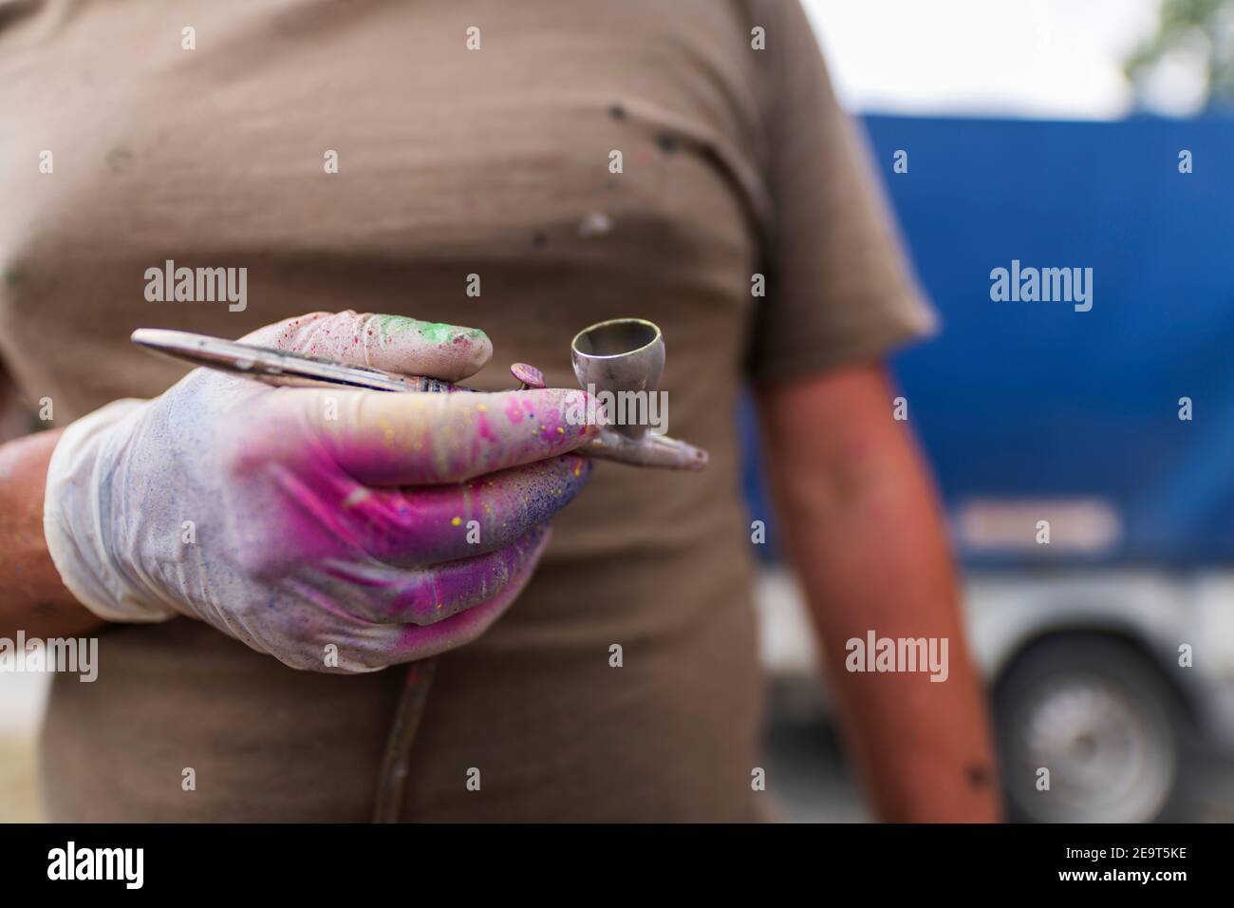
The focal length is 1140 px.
Which one is less deep in the scene, pixel [600, 59] or the latex glove near [319, 498]? Answer: The latex glove near [319, 498].
Tell me by how much pixel [576, 621] is farther from the camera than the airbrush near [591, 358]. Answer: 8.3 cm.
Is the gap between the camera and pixel [76, 483] smaller than 20 cm? Yes or no? Answer: No.
